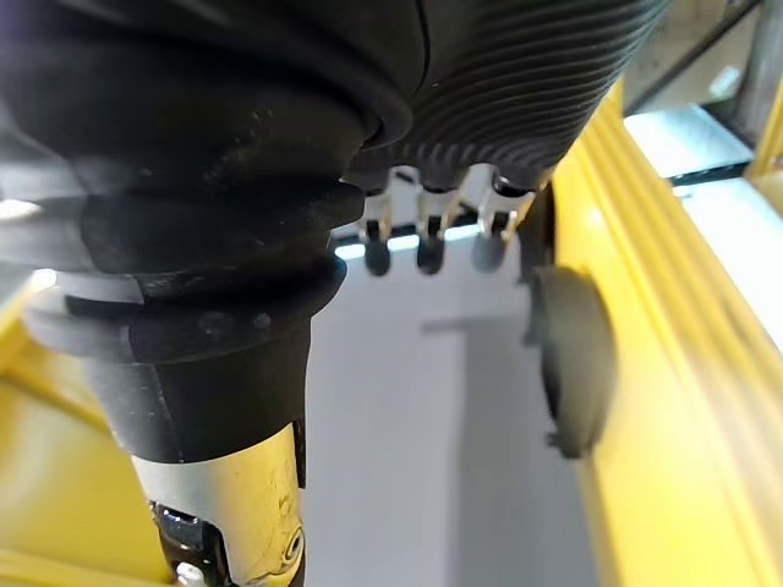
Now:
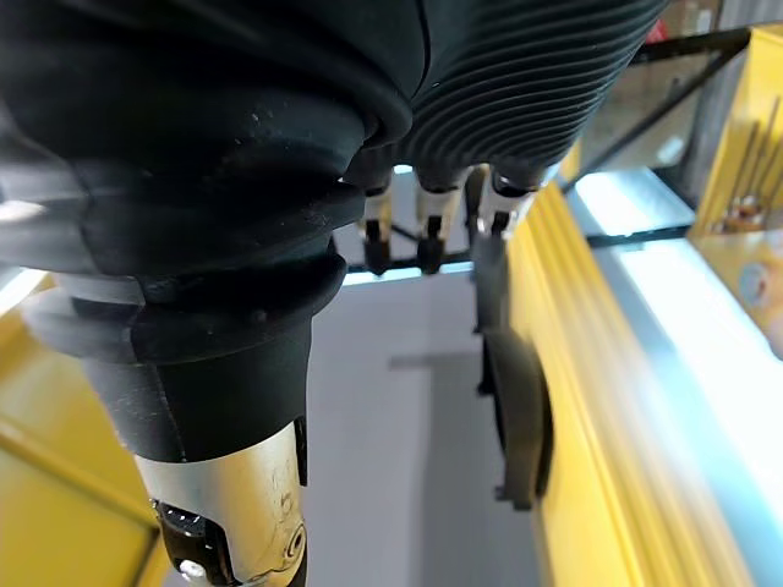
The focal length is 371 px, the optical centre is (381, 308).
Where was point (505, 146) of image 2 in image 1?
on the gripper
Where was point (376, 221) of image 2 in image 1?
on the gripper
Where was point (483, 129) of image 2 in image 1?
on the gripper
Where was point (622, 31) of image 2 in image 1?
on the gripper
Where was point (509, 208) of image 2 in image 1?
on the gripper
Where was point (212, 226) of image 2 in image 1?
on the gripper
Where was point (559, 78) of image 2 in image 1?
on the gripper
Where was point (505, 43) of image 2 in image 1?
on the gripper
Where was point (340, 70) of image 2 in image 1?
on the gripper
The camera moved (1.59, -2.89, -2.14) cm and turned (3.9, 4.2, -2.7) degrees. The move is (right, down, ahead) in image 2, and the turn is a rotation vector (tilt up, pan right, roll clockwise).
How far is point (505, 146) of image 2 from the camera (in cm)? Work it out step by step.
In image 1: it moves with the camera, so can't triangulate
Depth ≈ 9.6 cm
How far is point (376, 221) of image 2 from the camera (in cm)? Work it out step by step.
In image 1: it moves with the camera, so can't triangulate
Depth ≈ 15.2 cm
